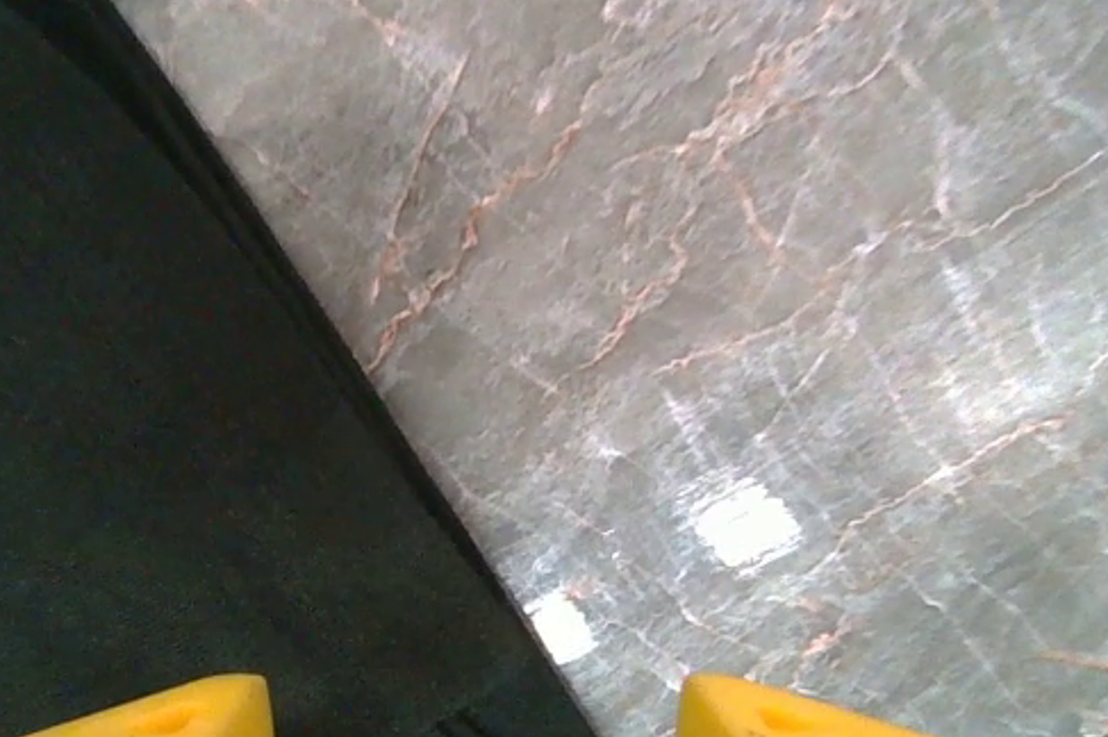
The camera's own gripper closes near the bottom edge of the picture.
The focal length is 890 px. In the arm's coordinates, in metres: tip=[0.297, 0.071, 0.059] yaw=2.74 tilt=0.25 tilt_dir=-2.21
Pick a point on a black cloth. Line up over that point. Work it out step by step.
Black cloth: pixel (69, 462)
Spot straight below the gripper: (456, 548)
Offset right in the picture ≈ -0.056 m
Offset up in the picture ≈ 0.015 m
Picture right, in the arm's axes = (cos(yaw), sin(yaw)) = (cos(2.74), sin(2.74)) = (-0.920, 0.391)
Picture up, in the arm's axes = (-sin(yaw), cos(yaw)) = (-0.391, -0.920)
Move = offset right · picture right + offset up · picture up = -0.056 · (-0.920, 0.391) + 0.015 · (-0.391, -0.920) = (0.046, -0.036) m
Goal = tip + move = (0.297, 0.071) + (0.046, -0.036) = (0.343, 0.035) m
Distance to move = √(0.046² + (-0.036)²) = 0.058 m
Already lined up (within 0.02 m)? 0.058 ≥ 0.02, so no
